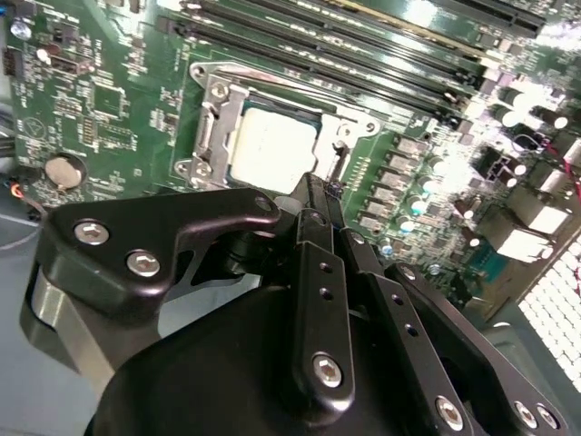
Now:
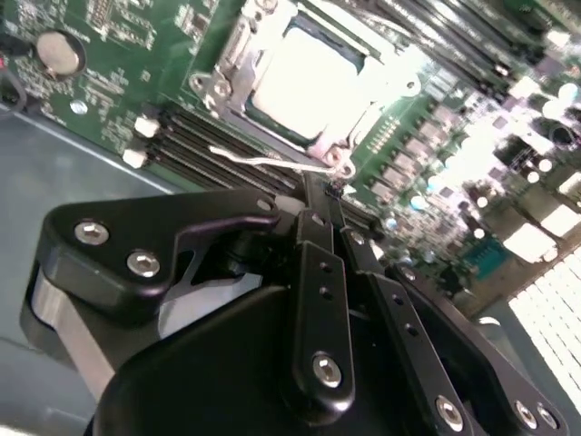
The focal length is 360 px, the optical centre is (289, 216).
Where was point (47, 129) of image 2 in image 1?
hidden
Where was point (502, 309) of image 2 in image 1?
[513, 312]
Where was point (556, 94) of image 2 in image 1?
[511, 105]
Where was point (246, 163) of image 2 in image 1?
hidden
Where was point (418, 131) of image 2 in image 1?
[389, 164]
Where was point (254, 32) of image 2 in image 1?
[217, 117]
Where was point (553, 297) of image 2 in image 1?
[556, 296]
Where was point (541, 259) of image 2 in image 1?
[539, 257]
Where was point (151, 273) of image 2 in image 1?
on the gripper
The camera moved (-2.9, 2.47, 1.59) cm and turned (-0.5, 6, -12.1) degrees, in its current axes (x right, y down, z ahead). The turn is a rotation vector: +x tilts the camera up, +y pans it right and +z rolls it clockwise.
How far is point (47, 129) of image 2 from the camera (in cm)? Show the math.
In image 1: hidden, so can't triangulate
Depth ≈ 19.7 cm
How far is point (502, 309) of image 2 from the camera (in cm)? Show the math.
In image 1: (513, 312)
Lens distortion: small
Without the rotation = (513, 312) rotated by (0.5, -6, 12.1) degrees = (441, 342)
Parallax in x = 441 - 502 = -61 px
Pixels from centre = 441 - 289 = 152 px
Depth = (focal length · move right - pixels from centre · move ahead) / parallax = (360 · (-2.9) - 152 · 1.59) / (-61) = (-1044 - 241.68) / (-61) = -1285.68 / (-61) = 21.1 cm
